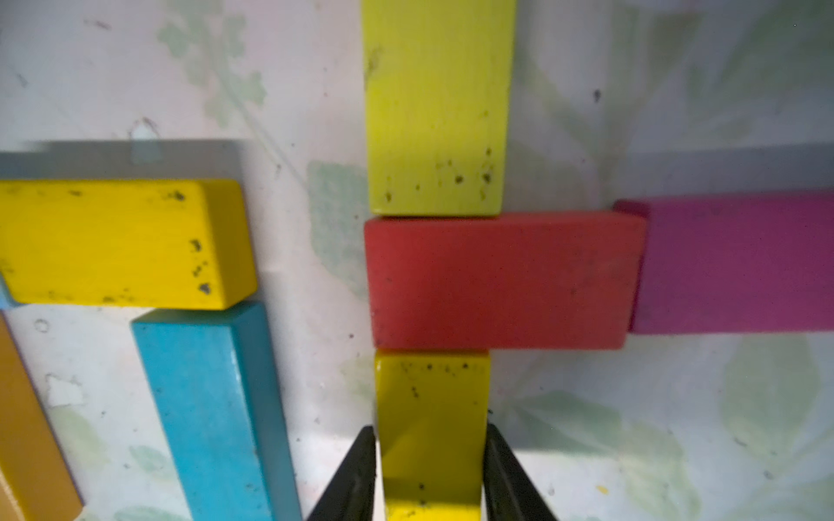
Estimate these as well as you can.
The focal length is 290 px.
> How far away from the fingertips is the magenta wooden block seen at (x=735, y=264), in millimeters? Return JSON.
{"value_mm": 90}
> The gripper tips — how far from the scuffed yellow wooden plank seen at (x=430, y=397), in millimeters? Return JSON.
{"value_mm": 27}
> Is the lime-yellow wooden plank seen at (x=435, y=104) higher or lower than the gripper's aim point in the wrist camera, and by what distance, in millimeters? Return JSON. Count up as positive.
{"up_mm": 89}
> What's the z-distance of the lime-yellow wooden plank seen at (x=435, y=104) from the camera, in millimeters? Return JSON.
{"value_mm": 58}
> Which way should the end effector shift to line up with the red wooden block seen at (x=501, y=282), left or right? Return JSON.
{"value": "right"}
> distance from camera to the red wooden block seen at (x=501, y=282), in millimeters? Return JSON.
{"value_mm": 67}
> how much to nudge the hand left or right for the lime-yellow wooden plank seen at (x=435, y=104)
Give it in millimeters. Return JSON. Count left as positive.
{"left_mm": -3}
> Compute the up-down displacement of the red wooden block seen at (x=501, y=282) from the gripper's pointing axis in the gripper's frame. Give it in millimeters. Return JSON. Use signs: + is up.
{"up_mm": 55}
